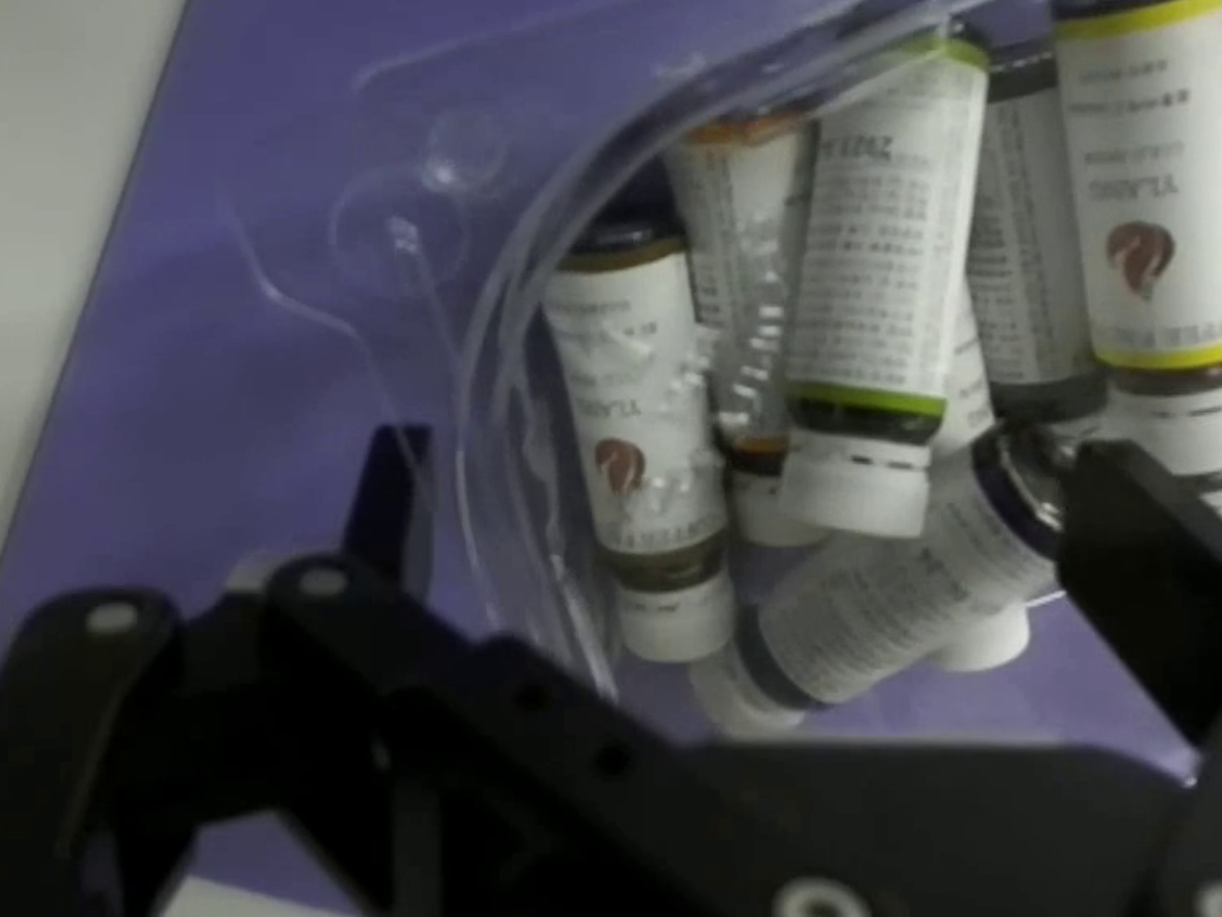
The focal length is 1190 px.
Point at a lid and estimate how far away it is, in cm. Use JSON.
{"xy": [852, 477], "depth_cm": 17.7}
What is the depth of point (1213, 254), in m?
0.18
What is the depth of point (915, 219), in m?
0.17
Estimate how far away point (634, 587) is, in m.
0.21
